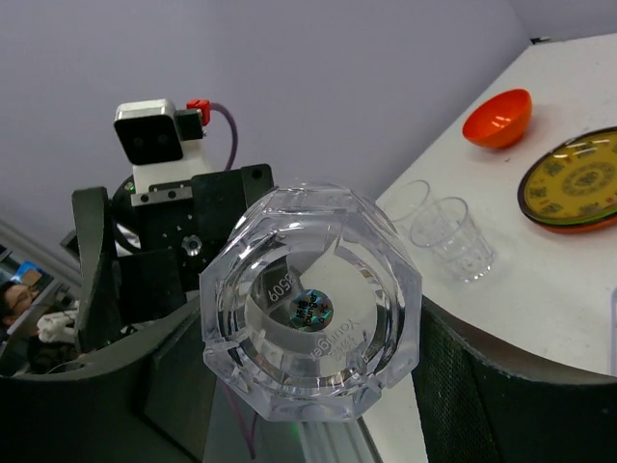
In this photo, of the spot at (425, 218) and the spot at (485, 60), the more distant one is the spot at (485, 60).
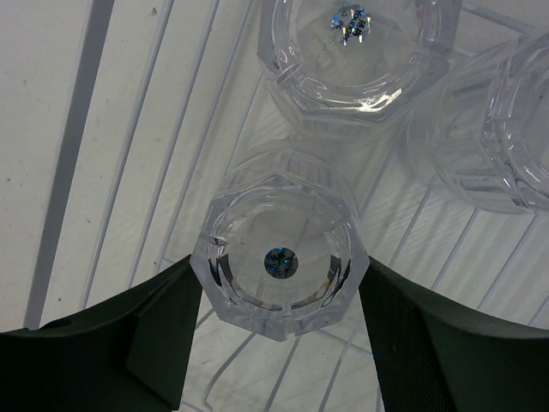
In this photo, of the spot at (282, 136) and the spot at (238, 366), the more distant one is the spot at (238, 366).
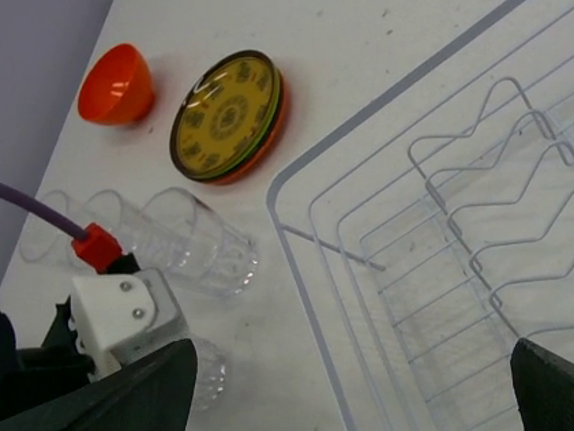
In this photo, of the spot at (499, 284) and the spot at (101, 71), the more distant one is the spot at (101, 71).
